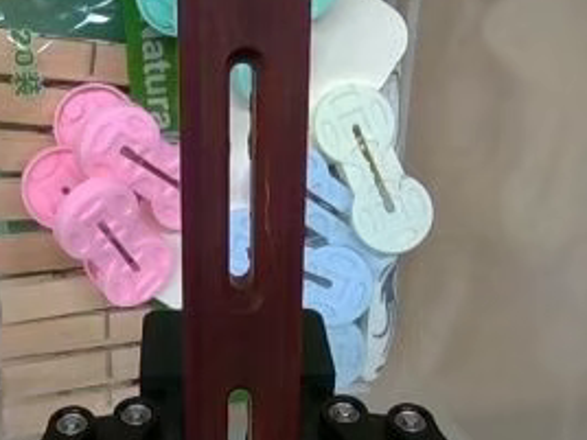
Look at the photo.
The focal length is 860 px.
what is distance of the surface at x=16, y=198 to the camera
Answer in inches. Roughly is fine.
10 in.
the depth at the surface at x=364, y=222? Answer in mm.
237 mm.
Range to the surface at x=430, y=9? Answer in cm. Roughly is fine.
29 cm.
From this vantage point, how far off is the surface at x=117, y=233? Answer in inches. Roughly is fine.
9 in.
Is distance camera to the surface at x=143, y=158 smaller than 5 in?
No.
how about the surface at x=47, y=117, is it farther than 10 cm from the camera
Yes.
